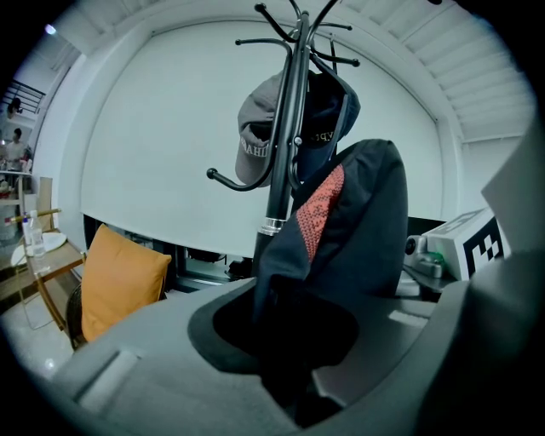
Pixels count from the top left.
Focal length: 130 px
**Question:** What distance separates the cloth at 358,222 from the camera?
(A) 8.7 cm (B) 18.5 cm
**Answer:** A

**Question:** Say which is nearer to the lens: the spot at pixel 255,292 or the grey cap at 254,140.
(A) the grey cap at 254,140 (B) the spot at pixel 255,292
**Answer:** B

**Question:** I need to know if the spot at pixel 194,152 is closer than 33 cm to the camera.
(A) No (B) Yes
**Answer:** A

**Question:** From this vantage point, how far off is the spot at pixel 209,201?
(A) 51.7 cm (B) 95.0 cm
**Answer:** A

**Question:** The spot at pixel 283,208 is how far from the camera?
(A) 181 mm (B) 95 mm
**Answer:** A

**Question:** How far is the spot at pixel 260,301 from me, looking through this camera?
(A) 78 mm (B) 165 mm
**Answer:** A

